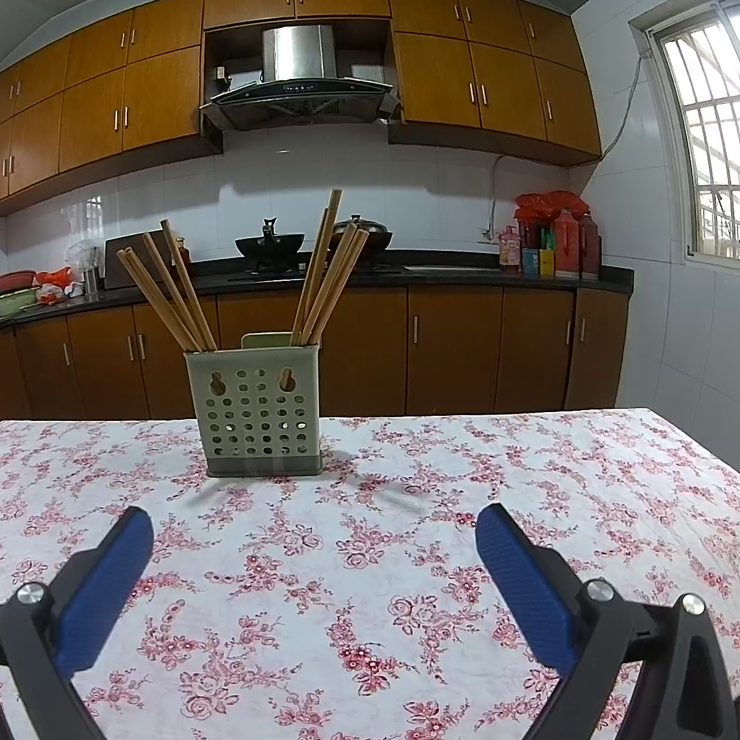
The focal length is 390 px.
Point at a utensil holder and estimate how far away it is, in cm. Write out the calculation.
Pixel: (258, 427)
Edge pixels: (251, 333), (255, 476)
Size in pixels = sqrt((255 - 251)^2 + (476 - 333)^2) = 143 px
True size ≈ 15.6 cm
Depth = focal length * true size / size in pixels = 390 * 15.6 / 143 = 42.5 cm
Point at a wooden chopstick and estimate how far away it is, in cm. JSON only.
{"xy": [127, 255], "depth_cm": 29.4}
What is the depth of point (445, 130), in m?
1.448
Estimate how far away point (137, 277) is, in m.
0.310
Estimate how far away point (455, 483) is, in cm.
39.0
